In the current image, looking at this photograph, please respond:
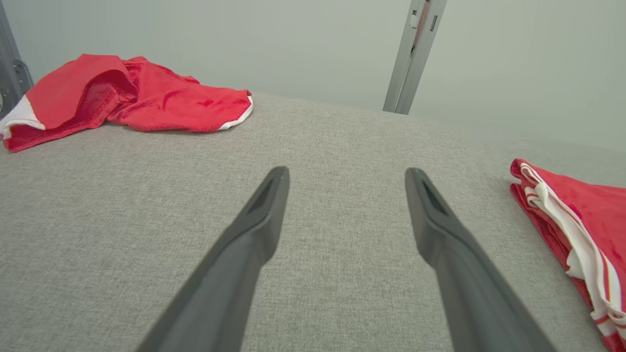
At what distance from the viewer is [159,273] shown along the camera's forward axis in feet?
0.670

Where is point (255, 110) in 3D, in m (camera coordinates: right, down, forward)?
(-0.079, -0.092, 0.402)

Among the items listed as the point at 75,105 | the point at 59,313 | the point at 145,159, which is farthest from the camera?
the point at 75,105

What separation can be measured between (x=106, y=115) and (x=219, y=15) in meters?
0.456

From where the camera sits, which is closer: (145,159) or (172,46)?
(145,159)

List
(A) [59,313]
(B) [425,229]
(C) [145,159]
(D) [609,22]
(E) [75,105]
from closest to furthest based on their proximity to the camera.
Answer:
(B) [425,229], (A) [59,313], (C) [145,159], (E) [75,105], (D) [609,22]

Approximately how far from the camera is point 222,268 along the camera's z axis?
0.071 meters

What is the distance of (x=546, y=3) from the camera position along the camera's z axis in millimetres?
584

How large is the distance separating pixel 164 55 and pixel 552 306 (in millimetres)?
875

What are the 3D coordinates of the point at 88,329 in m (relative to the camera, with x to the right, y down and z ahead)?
(-0.131, 0.090, 0.177)

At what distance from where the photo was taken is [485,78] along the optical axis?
701 mm

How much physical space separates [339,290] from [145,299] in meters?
0.125

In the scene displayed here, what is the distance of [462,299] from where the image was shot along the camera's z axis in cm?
6.2

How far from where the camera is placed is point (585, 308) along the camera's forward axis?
20.9cm

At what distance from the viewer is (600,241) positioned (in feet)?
0.735

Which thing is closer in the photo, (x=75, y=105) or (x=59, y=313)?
(x=59, y=313)

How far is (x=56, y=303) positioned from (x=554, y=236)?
0.391 meters

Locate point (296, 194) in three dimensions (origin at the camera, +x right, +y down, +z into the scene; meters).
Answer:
(-0.015, 0.017, 0.271)

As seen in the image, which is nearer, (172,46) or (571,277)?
(571,277)

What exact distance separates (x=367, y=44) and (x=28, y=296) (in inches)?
27.75

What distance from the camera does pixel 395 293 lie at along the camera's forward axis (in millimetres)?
207

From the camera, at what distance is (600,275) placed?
197 millimetres

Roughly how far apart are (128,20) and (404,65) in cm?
68.3
